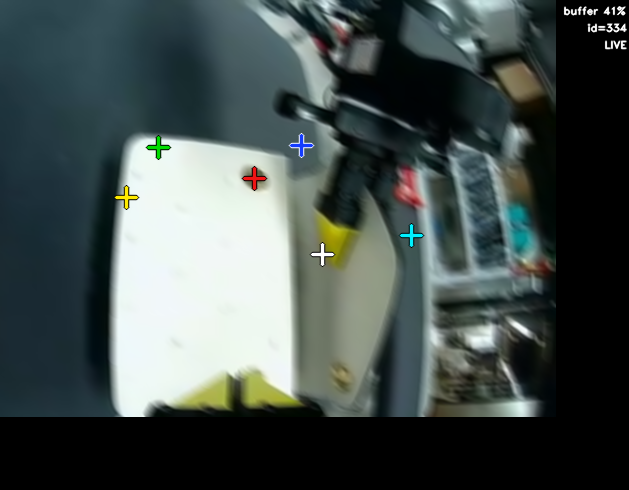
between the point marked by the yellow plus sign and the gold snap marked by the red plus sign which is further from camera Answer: the gold snap marked by the red plus sign
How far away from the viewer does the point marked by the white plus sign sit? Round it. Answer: 0.24 m
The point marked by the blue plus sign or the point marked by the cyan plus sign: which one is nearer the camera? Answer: the point marked by the blue plus sign
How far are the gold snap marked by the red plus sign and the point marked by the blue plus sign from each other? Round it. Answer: 0.32 m
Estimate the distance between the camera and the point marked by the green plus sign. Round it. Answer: 0.21 m
